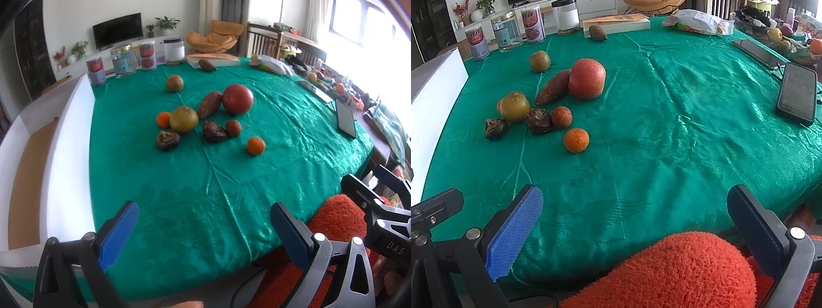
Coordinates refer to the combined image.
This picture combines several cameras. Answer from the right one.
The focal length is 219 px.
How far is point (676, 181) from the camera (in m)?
0.233
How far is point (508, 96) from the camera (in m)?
0.305
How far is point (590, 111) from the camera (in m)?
0.336
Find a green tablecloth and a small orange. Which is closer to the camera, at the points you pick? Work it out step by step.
Green tablecloth: at (684, 127), depth ~ 29.6 cm
Small orange: at (576, 140), depth ~ 26.3 cm
Compare the depths: 26.3 < 29.6
Answer: small orange
